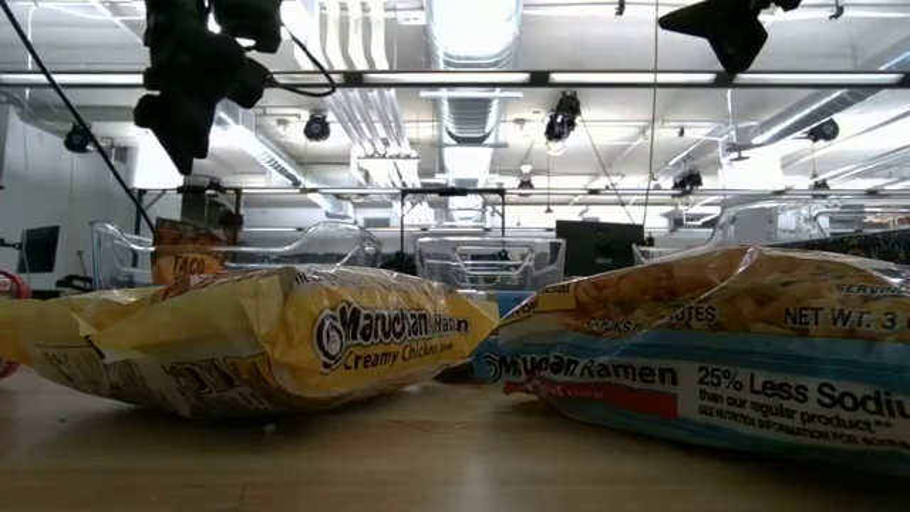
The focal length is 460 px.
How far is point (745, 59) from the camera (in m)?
0.43
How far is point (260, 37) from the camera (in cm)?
53.5
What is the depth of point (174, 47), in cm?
39.9
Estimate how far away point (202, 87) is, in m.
0.45
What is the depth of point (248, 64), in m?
0.51
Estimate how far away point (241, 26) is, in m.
0.51
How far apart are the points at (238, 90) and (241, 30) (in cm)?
6.6
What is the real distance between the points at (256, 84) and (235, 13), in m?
0.08
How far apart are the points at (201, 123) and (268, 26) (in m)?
0.15
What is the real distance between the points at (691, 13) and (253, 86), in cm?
44.4
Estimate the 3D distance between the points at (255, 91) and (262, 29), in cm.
7.3
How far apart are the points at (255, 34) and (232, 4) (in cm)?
3.7
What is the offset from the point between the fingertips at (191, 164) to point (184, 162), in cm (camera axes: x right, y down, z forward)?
-1.9, -0.5, 2.0
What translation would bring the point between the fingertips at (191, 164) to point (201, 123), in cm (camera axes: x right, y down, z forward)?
2.3, -3.6, -2.3
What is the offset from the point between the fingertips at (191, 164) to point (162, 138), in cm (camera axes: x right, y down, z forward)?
-3.7, -3.0, 1.3
